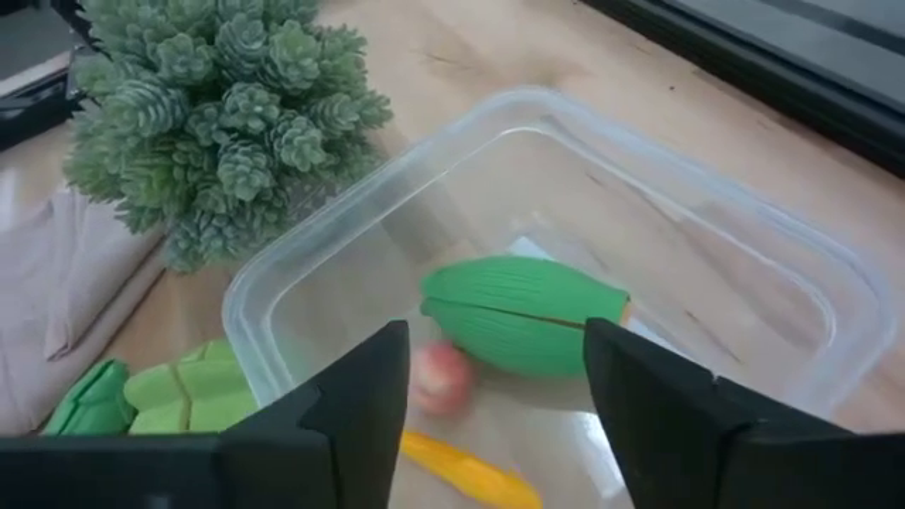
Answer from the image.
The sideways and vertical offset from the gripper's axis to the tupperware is 35 mm to the right and 1 mm up.
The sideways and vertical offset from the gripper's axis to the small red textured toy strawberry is 16 mm to the left and 64 mm down.
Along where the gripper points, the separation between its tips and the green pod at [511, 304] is 61 mm.
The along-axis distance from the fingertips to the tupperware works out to 173 mm.
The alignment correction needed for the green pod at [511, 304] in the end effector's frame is 11 mm to the right and 23 mm down.
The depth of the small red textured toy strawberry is 207 mm.
